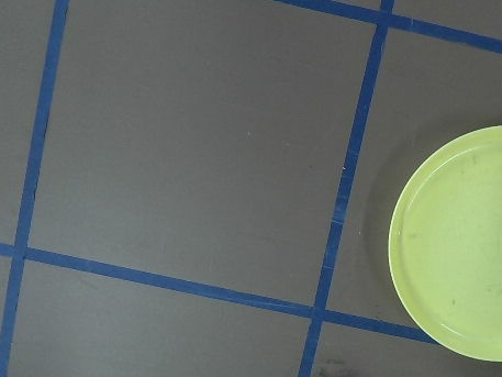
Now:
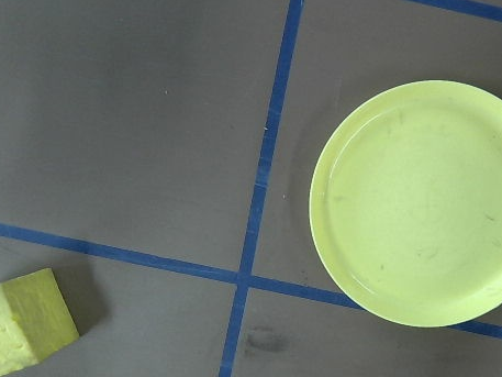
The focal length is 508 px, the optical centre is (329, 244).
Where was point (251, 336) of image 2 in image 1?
[323, 370]
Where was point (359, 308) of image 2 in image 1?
[431, 342]
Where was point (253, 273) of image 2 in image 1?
[327, 307]
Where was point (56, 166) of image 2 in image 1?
[139, 203]
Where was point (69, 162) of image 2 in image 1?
[152, 199]
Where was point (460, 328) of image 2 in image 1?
out of view
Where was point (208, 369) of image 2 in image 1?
out of view
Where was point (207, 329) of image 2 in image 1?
[280, 362]
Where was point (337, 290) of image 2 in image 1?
[410, 324]
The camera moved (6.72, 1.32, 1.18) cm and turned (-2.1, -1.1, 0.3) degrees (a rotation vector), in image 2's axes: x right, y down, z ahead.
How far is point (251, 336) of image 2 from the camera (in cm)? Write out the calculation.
Match in image 1: (323, 370)
Lens distortion: small
Without the rotation = (323, 370) rotated by (2.1, 1.1, -0.3) degrees = (333, 350)
Disparity in x = 333 - 251 = 82 px
Pixels from centre = 333 - 329 = 4 px
Depth = (focal length * move right - pixels from centre * move ahead) / disparity = (508 * 6.72 - 4 * 1.18) / 82 = (3413.76 - 4.72) / 82 = 3409.04 / 82 = 41.6 cm
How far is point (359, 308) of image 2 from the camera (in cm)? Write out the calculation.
Match in image 1: (431, 342)
Lens distortion: small
Without the rotation = (431, 342) rotated by (2.1, 1.1, -0.3) degrees = (441, 323)
Disparity in x = 441 - 359 = 82 px
Pixels from centre = 441 - 329 = 112 px
Depth = (focal length * move right - pixels from centre * move ahead) / disparity = (508 * 6.72 - 112 * 1.18) / 82 = (3413.76 - 132.16) / 82 = 3281.6 / 82 = 40.0 cm
